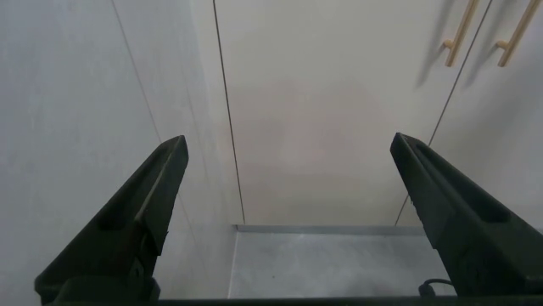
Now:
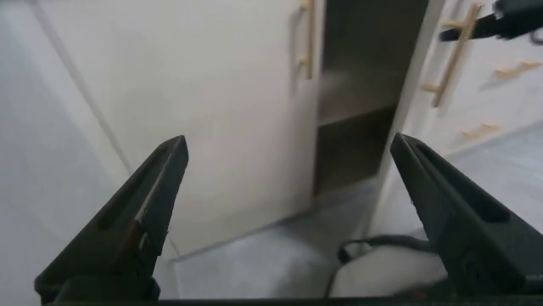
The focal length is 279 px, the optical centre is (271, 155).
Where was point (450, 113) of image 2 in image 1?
out of view
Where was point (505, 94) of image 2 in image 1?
out of view
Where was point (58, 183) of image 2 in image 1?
[174, 98]
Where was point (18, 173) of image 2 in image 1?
[150, 69]
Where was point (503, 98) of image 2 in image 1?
out of view
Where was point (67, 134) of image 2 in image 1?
[192, 65]
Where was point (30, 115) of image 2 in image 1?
[172, 31]
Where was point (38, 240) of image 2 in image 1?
[147, 133]
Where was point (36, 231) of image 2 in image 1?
[148, 125]
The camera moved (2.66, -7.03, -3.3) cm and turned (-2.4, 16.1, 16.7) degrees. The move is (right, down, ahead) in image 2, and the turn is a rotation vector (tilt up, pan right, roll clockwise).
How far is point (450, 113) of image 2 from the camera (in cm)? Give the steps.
Same point in image 1: out of view, so can't triangulate
Estimated depth ≈ 64.5 cm
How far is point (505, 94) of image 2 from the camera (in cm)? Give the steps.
Same point in image 1: out of view, so can't triangulate
Estimated depth ≈ 68.1 cm
